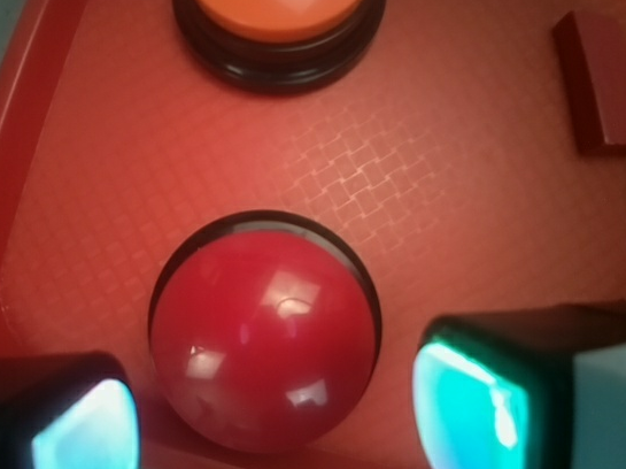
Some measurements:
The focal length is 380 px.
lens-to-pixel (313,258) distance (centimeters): 10.9
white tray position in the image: Not in view.
